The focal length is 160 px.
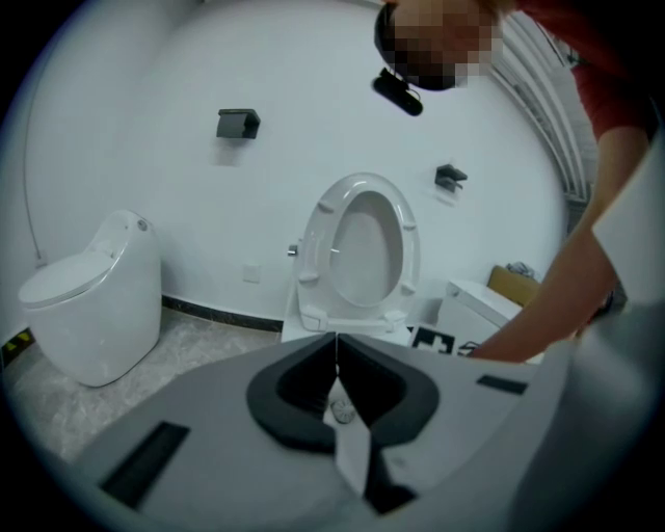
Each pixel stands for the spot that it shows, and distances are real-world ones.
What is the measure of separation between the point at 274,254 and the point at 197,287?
1.684 ft

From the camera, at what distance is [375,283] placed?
462mm

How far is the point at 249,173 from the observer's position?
61.0 cm

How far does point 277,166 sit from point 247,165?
0.473 feet

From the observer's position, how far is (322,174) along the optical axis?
0.657m

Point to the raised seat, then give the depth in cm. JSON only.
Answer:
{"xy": [364, 244], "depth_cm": 46.0}

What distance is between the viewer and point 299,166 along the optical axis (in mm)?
634

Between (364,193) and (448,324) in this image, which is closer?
(364,193)

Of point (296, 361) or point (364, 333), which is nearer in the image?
point (296, 361)

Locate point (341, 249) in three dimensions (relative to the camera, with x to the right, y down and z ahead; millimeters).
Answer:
(17, -35, 443)

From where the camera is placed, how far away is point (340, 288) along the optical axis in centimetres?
44.0

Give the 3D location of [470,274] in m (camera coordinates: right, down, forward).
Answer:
(0.996, 0.095, 0.953)

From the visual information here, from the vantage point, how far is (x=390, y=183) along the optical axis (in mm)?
428

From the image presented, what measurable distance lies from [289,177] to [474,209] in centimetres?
114.1

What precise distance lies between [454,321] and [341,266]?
0.726 m

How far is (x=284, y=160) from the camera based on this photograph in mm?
616

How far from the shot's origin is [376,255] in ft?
1.528

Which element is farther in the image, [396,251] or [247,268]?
[247,268]
